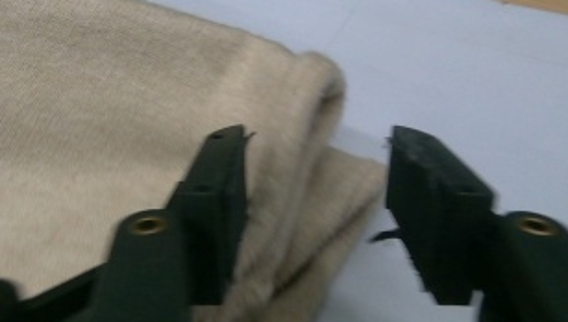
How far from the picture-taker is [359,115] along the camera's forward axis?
18.5 centimetres

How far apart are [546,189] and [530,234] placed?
0.112 m

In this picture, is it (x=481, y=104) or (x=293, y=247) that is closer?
(x=293, y=247)

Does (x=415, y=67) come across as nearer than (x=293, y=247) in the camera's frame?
No

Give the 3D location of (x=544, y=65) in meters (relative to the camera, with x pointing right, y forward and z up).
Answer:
(0.135, 0.204, 0.049)

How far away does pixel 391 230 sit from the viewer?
0.148 m

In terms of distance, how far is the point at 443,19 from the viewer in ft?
0.758

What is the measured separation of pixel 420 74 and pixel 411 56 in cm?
1.6

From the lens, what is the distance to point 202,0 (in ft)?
0.819

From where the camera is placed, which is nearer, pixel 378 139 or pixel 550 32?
pixel 378 139

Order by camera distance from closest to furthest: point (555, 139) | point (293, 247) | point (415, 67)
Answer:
point (293, 247)
point (555, 139)
point (415, 67)

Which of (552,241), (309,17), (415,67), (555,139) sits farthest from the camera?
(309,17)

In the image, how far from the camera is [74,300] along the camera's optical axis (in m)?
0.063

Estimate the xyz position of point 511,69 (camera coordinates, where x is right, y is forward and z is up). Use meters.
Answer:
(0.117, 0.203, 0.047)

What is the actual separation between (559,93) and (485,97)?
3.6 centimetres

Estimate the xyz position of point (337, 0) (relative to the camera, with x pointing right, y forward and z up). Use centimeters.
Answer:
(3.3, 24.6, 9.9)

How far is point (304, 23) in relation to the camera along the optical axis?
23.2cm

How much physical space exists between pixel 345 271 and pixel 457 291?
0.063m

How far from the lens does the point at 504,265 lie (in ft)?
0.217

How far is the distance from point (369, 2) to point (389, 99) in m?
0.085

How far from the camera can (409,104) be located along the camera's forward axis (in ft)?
0.620

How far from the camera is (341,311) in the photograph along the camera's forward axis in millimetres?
130
